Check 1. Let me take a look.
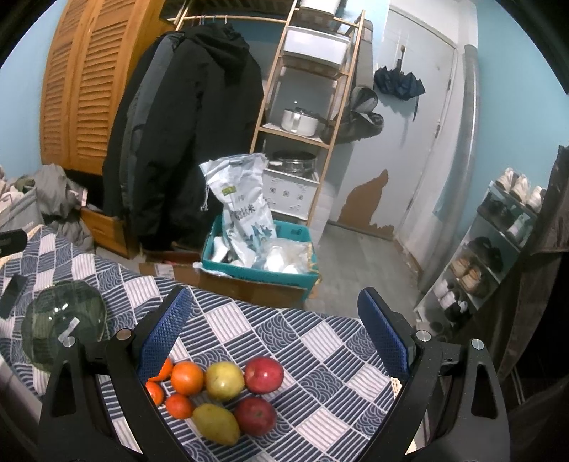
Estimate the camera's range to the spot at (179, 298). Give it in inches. 3.8 inches
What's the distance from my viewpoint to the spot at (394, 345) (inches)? 2.7 inches
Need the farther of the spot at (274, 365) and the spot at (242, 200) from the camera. the spot at (242, 200)
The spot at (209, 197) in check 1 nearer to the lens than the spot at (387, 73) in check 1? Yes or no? yes
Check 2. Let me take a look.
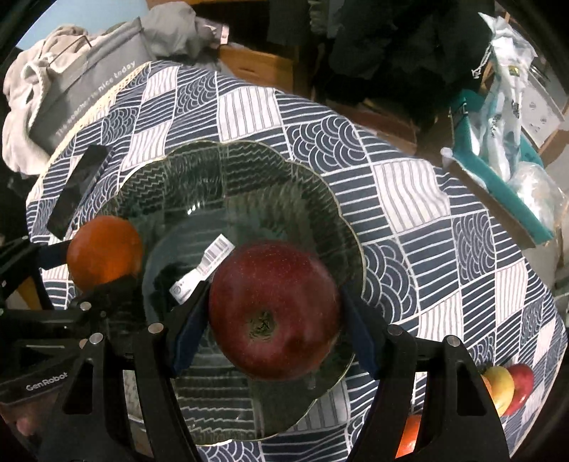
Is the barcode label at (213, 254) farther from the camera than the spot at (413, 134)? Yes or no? no
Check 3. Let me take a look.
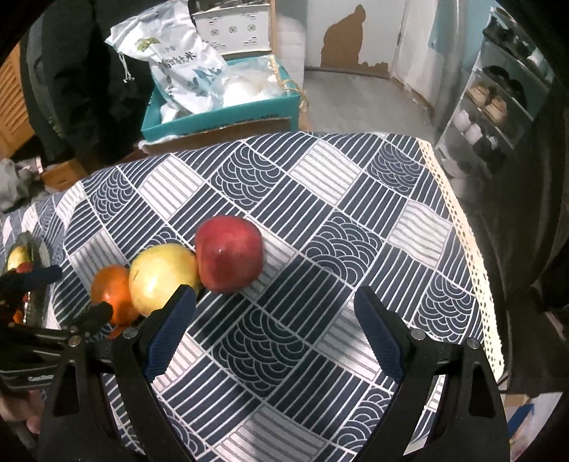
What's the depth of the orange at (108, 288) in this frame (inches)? 6.1 inches
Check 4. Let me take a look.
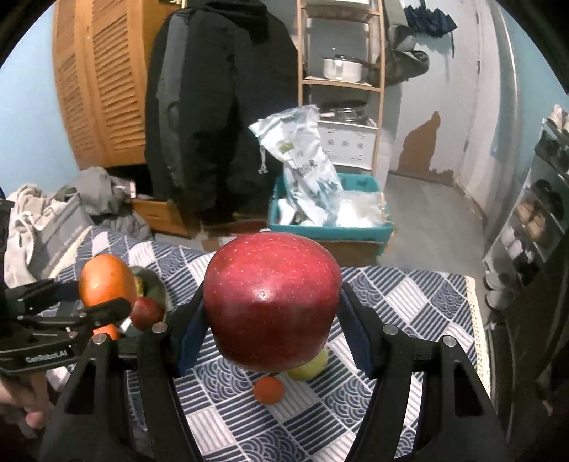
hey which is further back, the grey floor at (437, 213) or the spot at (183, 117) the grey floor at (437, 213)
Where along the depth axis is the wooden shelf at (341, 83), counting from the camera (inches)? 23.7 inches
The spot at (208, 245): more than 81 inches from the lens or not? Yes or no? no
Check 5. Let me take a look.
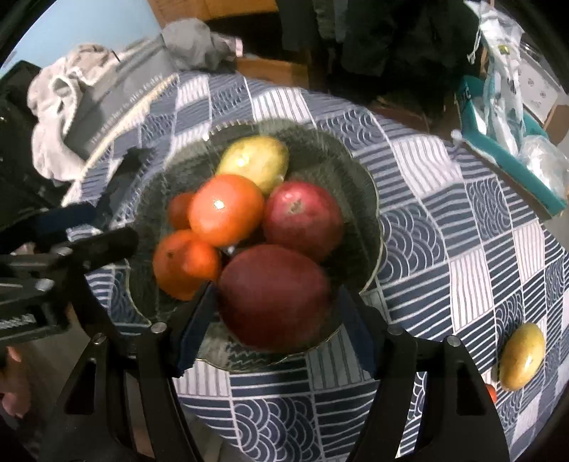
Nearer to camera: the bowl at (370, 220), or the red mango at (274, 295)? the red mango
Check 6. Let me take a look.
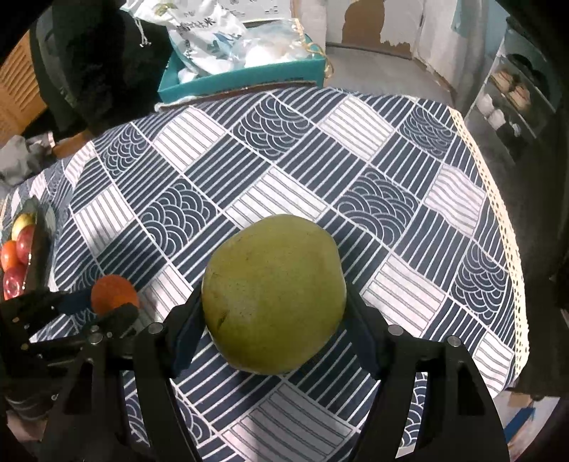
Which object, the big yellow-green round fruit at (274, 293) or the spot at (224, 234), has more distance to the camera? the spot at (224, 234)
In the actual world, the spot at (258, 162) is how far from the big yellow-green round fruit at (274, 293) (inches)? 7.1 inches
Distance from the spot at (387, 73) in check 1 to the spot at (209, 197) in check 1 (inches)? 55.0 inches
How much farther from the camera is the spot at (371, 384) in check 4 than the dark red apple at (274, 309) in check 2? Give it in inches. 7.2 inches
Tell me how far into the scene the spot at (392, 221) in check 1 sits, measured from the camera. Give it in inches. 68.7 inches
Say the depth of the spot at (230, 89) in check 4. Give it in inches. 20.5 inches
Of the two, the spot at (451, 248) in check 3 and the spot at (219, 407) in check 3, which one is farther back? the spot at (451, 248) in check 3
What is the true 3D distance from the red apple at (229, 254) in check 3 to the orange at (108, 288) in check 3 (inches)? 4.9 inches
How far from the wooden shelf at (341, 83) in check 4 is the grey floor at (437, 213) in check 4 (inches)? 42.6 inches
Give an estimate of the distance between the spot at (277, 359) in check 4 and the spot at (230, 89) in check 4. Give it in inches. 25.3 inches
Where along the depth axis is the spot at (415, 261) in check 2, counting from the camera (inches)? 6.2 inches
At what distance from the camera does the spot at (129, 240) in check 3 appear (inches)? 9.4 inches
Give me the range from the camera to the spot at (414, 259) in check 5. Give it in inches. 6.3 inches
